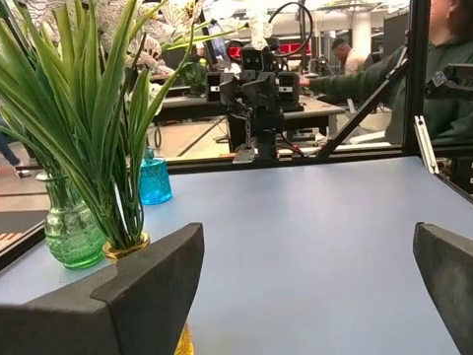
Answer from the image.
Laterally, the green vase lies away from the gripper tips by 28.2 centimeters to the left.
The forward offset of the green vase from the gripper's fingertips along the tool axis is 26.8 centimeters.
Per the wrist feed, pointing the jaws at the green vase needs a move down.
